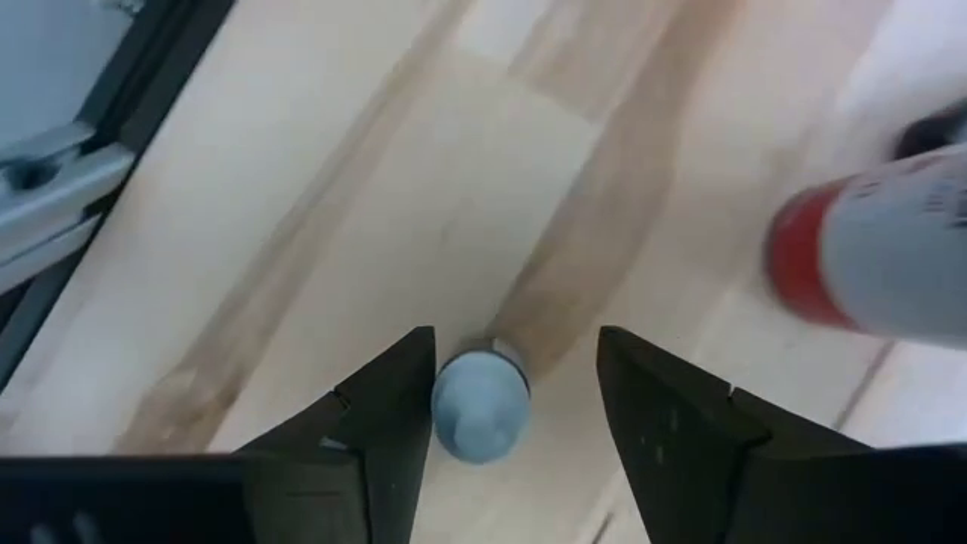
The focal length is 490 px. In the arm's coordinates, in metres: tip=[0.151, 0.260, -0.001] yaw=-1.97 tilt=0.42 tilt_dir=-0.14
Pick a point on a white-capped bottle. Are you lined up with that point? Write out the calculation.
White-capped bottle: at (481, 407)
Going straight down, the gripper lands at: (528, 351)
Error right in the picture ≈ -0.006 m
Error up in the picture ≈ -0.006 m
Picture right, in the arm's axes = (cos(yaw), sin(yaw)) = (cos(-1.97), sin(-1.97)) = (-0.389, -0.921)
Picture up, in the arm's axes = (-sin(yaw), cos(yaw)) = (0.921, -0.389)
Move = error right · picture right + error up · picture up = -0.006 · (-0.389, -0.921) + (-0.006) · (0.921, -0.389) = (-0.003, 0.008) m
Goal = tip + move = (0.151, 0.260) + (-0.003, 0.008) = (0.148, 0.268) m
Distance to move = √((-0.003)² + 0.008²) = 0.009 m
Lined up (within 0.02 m)? 0.009 < 0.02, so yes
